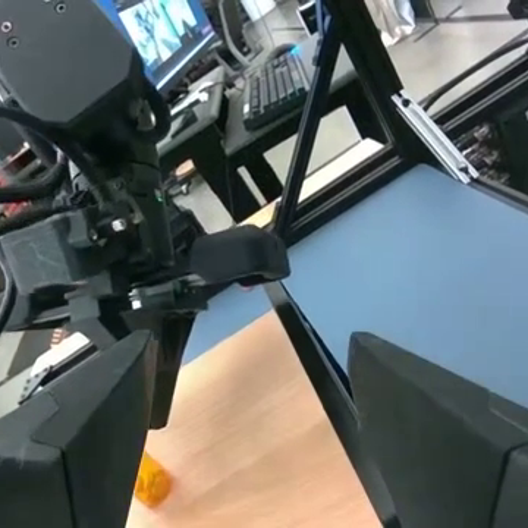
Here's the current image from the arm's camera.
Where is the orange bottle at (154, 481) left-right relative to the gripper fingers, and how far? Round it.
0.04 m left, more or less.
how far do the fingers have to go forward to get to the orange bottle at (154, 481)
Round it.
Approx. 0.11 m.
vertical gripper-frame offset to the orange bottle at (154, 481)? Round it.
Move 0.14 m down.
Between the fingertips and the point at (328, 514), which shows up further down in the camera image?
The point at (328, 514) is further down in the camera image.
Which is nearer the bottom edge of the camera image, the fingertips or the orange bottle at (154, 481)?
The orange bottle at (154, 481) is closer to the bottom edge than the fingertips.
